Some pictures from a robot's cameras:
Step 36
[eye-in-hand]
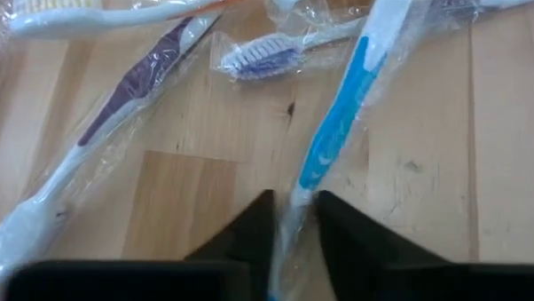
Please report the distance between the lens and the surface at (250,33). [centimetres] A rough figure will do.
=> 12 centimetres.
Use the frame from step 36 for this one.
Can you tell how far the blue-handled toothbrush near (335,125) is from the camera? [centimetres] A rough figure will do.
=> 10 centimetres.
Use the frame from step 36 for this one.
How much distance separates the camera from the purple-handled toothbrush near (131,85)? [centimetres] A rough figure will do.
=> 11 centimetres.
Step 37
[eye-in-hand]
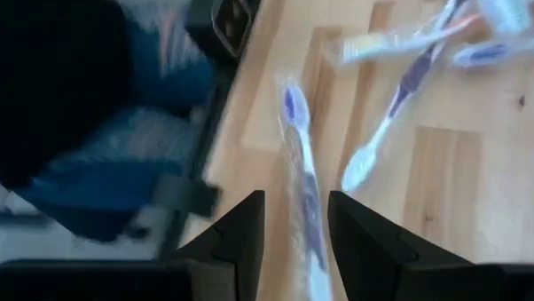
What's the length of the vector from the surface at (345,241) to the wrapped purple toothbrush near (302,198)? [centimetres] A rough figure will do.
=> 10 centimetres.
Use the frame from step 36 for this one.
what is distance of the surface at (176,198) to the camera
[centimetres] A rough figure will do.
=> 10 centimetres.
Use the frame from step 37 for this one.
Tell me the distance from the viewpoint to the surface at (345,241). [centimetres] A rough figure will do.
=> 9 centimetres.
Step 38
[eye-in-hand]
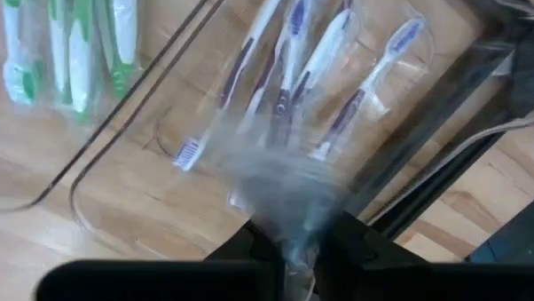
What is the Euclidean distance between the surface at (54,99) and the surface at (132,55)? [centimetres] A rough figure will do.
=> 7 centimetres.
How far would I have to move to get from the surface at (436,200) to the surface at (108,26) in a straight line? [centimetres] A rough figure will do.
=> 33 centimetres.
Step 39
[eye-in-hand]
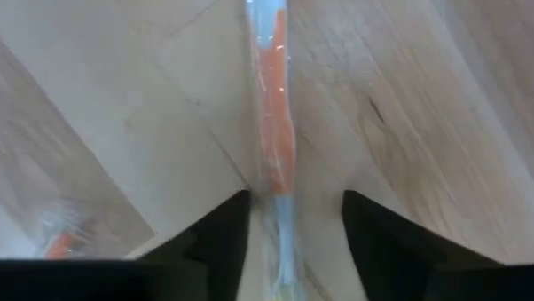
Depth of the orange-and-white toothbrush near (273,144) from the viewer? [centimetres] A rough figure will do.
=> 8 centimetres.
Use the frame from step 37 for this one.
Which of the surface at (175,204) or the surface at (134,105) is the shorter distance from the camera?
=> The surface at (175,204).
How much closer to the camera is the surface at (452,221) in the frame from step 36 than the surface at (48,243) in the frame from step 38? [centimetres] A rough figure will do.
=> 19 centimetres.
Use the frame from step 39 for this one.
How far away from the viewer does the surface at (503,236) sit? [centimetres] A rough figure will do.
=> 8 centimetres.
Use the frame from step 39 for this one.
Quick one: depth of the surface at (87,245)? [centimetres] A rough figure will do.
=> 9 centimetres.
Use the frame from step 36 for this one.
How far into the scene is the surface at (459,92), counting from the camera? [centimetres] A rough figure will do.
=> 12 centimetres.
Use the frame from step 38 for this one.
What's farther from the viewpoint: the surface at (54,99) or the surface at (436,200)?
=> The surface at (436,200).
